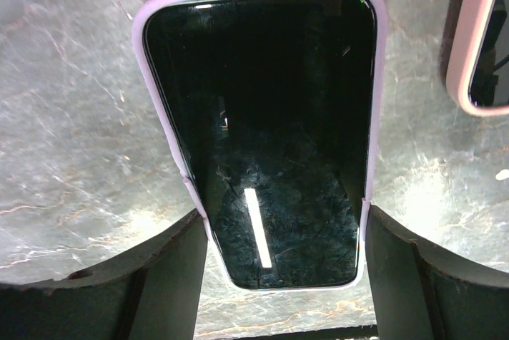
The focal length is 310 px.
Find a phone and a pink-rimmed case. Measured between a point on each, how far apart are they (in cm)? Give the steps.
Phone: pixel (262, 68), depth: about 10.0 cm
Pink-rimmed case: pixel (137, 37), depth: about 9.2 cm
Gap in the image plane: about 3.7 cm
Depth gap = 10.0 - 9.2 = 0.8 cm
Total distance = sqrt(gap in the image plane^2 + depth gap^2) = sqrt(3.7^2 + 0.8^2) = 3.8 cm
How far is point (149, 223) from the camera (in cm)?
15.4
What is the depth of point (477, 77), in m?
0.102
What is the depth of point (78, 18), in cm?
9.4
